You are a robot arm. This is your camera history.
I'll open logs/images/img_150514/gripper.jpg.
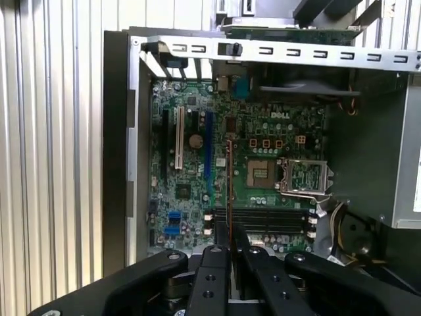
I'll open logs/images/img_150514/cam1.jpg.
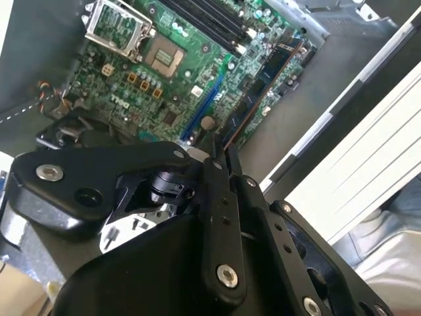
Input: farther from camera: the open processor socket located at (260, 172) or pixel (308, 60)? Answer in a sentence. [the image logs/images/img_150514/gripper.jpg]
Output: Of the two, the open processor socket located at (260, 172) and pixel (308, 60), the farther is the open processor socket located at (260, 172).
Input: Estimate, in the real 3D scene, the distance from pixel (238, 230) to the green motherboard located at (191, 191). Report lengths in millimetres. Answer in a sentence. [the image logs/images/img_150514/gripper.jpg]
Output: The 3D distance between pixel (238, 230) and the green motherboard located at (191, 191) comes to 228 mm.
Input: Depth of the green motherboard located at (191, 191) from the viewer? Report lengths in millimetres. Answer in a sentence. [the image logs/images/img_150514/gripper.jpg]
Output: The distance between the lens and the green motherboard located at (191, 191) is 378 mm.
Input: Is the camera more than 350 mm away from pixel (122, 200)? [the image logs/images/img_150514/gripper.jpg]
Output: No
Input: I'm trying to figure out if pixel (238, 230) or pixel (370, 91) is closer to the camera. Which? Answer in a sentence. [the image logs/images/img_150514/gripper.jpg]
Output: Of pixel (238, 230) and pixel (370, 91), nearest the camera position is pixel (238, 230).
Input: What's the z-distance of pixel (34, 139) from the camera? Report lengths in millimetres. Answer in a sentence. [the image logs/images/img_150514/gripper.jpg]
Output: The distance between the lens and pixel (34, 139) is 378 mm.
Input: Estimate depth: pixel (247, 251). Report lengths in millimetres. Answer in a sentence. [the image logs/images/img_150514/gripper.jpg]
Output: Looking through the camera, pixel (247, 251) is about 114 mm away.
